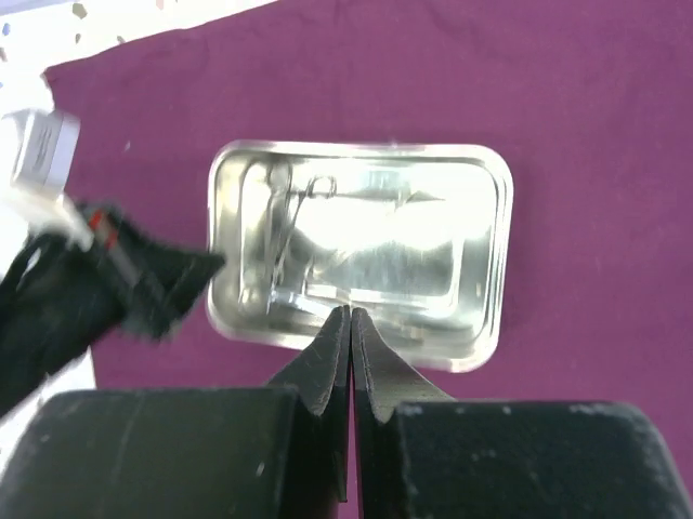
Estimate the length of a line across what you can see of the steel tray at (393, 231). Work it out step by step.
Actual span ~ 25.2 cm
Opposite edges: (209, 232), (504, 262)
Apparent span = sqrt((504 - 209)**2 + (262 - 232)**2) = 297 px
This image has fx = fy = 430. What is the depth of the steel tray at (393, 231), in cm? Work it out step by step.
Depth = focal length * actual span / apparent span = 430 * 25.2 / 297 = 36.5 cm
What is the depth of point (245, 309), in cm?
39.6
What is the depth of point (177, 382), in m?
0.430
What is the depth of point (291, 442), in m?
0.038
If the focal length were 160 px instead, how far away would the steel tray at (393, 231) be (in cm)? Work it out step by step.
Depth = focal length * actual span / apparent span = 160 * 25.2 / 297 = 13.6 cm
